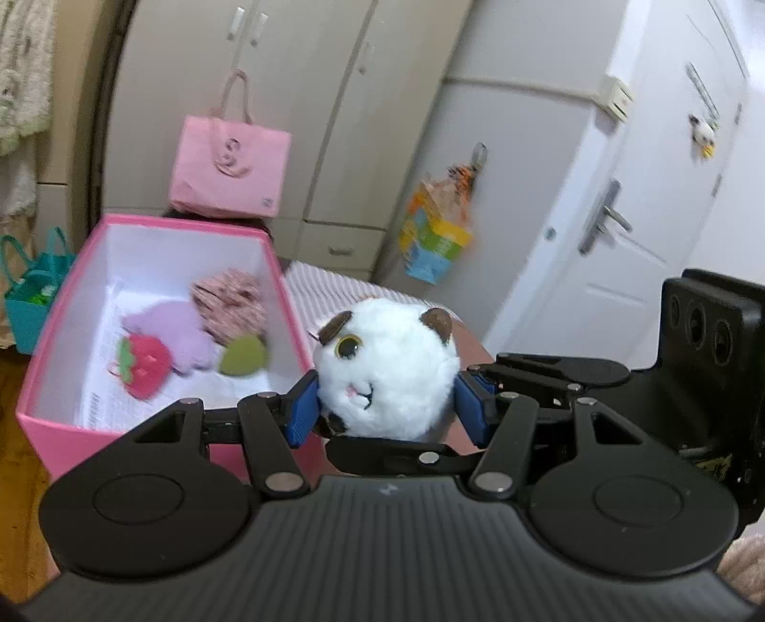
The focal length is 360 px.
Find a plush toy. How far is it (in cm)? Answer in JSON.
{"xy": [386, 359], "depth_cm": 13.8}
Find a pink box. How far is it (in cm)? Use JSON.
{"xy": [136, 262], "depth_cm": 34.8}
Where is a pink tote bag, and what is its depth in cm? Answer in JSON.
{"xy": [229, 167], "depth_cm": 85.5}
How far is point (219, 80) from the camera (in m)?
0.786
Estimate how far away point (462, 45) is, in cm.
107.0
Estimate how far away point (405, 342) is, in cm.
14.3
